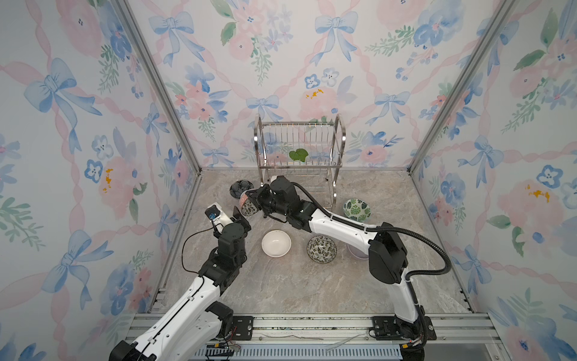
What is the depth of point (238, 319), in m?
0.770
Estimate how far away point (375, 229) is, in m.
0.542
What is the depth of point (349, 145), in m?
1.156
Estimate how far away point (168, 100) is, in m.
0.940
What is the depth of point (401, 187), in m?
1.157
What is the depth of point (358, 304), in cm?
80.6
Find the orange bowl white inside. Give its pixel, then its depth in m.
(276, 243), 0.931 m
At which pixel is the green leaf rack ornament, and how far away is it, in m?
(300, 153), 0.903 m
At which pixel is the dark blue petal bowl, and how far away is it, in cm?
(240, 185), 110.8 cm
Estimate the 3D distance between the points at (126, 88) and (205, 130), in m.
0.354
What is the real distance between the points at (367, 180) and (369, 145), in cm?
18.2
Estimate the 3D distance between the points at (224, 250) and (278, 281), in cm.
36.2
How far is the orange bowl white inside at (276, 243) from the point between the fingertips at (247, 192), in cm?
26.2
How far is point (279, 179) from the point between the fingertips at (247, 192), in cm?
19.7
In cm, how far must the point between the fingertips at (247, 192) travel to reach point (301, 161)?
24.2
